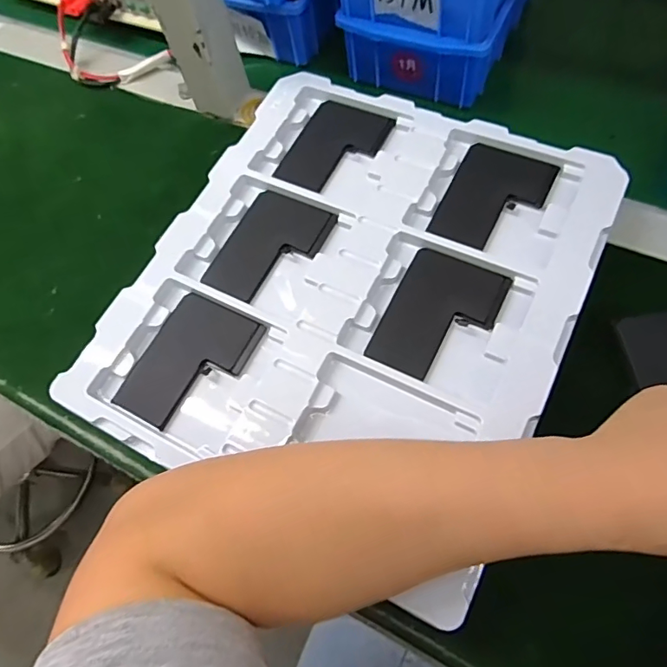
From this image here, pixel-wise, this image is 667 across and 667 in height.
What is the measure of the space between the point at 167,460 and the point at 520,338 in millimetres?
227

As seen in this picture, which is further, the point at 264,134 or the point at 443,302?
the point at 264,134

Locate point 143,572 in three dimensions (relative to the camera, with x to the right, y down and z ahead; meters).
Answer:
(-0.077, 0.096, 0.195)

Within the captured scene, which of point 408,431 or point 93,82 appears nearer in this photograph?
point 408,431

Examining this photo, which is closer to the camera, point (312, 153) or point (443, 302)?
point (443, 302)

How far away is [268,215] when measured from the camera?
1.192 ft

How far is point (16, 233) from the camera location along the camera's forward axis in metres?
0.419

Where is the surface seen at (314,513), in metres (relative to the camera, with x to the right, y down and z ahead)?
(-0.008, 0.079, 0.213)

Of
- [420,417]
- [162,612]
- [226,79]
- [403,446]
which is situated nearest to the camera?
[162,612]

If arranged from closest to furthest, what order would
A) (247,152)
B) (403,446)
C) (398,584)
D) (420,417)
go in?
(398,584) → (403,446) → (420,417) → (247,152)

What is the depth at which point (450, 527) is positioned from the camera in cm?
21.1

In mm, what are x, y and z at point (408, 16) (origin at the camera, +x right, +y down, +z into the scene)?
(59, -252, 384)

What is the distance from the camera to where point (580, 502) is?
0.684ft

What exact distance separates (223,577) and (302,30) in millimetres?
455

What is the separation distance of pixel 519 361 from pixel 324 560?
16.2cm

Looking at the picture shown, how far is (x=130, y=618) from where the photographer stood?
6.96 inches

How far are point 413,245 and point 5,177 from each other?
0.391 m

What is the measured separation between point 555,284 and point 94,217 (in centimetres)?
37.5

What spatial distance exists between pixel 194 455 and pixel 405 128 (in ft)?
0.931

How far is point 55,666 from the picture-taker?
169mm

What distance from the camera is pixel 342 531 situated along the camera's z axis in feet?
0.693

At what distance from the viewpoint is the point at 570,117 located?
56.9 cm

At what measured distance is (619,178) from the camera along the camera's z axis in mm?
331
